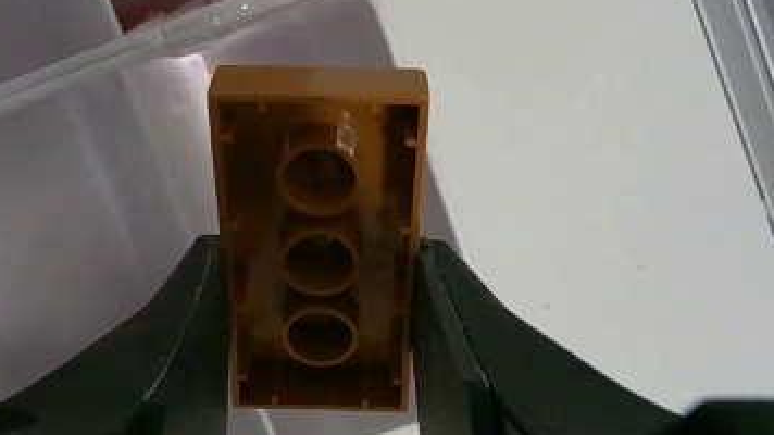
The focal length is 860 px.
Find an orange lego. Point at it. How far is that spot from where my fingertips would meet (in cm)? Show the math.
Where the fingertips would meet: pixel (323, 261), depth ≈ 14.9 cm
Orange lego: pixel (316, 146), depth ≈ 12.5 cm
Ahead = object depth − fingertip depth = 12.5 − 14.9 = -2.4 cm
Right of the fingertips ≈ -0.1 cm
Down from the fingertips ≈ -2.0 cm
Distance = √(ahead² + right² + down²) = √((-2.4)² + (-0.1)² + (-2.0)²) = 3.1 cm
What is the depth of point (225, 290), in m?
0.13
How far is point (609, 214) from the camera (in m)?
0.36
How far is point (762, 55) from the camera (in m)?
0.41
